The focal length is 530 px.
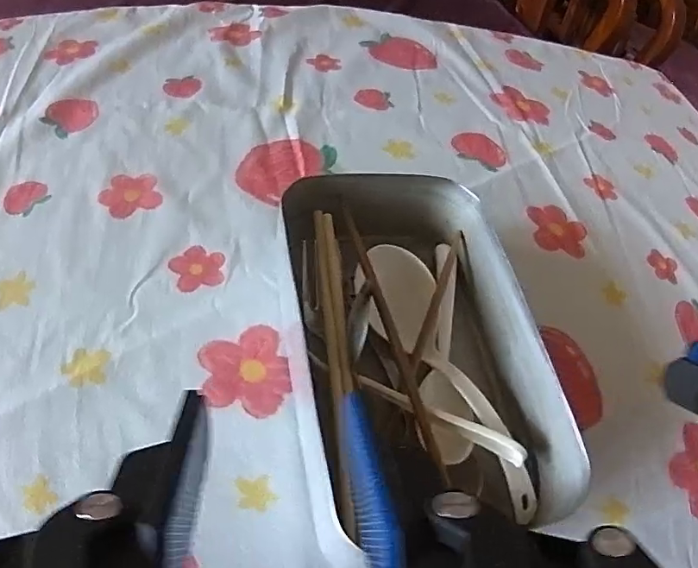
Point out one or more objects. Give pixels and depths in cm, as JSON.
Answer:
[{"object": "flowered tablecloth", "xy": [21, 291], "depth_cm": 27.5}, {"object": "metal tray", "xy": [517, 291], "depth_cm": 27.5}]

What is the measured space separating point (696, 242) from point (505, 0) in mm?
821

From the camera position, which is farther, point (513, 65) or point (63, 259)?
point (513, 65)

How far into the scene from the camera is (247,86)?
0.44 metres

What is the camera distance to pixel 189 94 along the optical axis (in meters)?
0.42

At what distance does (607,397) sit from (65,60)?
0.54 metres

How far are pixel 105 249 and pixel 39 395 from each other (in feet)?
0.34

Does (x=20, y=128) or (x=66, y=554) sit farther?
(x=20, y=128)

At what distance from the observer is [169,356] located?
272 millimetres

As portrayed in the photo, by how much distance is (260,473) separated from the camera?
24.3 cm

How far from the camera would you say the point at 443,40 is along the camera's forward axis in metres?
0.57

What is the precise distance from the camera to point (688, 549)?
0.25 m

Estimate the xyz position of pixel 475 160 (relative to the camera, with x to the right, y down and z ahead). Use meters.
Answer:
(0.108, -0.102, 0.431)

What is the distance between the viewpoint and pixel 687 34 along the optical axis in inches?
50.10

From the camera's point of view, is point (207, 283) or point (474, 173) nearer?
point (207, 283)

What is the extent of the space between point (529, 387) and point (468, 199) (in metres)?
0.12

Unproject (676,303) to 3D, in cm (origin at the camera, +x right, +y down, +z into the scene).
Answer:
(27.1, 1.7, 37.6)

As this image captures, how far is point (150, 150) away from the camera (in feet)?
1.21
